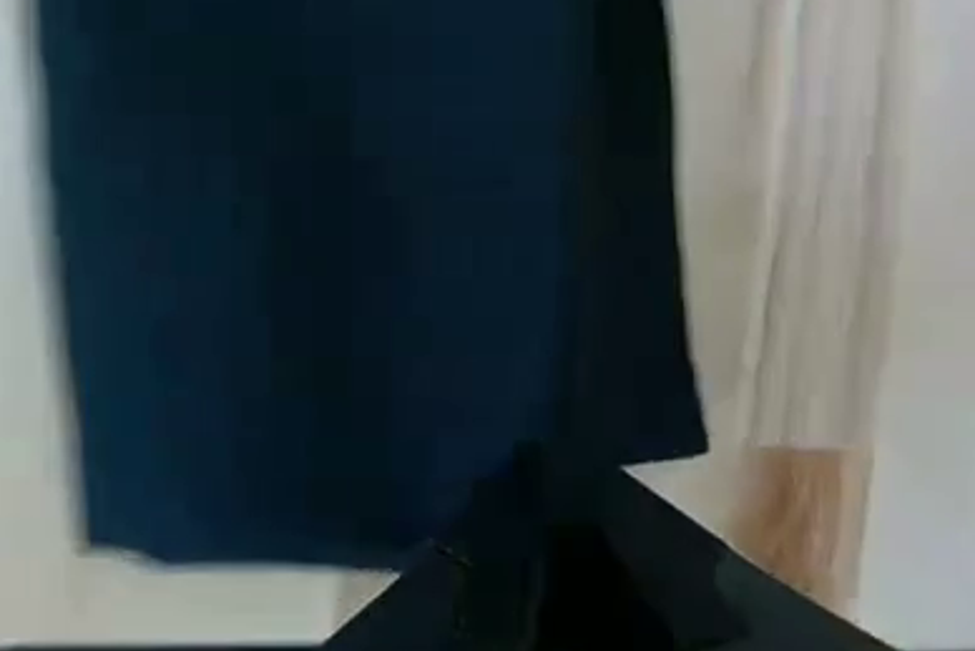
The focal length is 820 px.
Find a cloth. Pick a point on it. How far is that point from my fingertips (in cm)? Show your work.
Where the fingertips would meet: at (555, 478), depth ≈ 11.0 cm
Cloth: at (353, 49), depth ≈ 14.3 cm
Forward = object depth − fingertip depth = 14.3 − 11.0 = 3.3 cm
Right of the fingertips ≈ -3.2 cm
Down from the fingertips ≈ -7.0 cm
Distance = √(forward² + right² + down²) = √(3.3² + (-3.2)² + (-7.0)²) = 8.4 cm
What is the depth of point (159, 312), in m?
0.134
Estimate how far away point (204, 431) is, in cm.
13.7
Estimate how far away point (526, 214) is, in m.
0.156
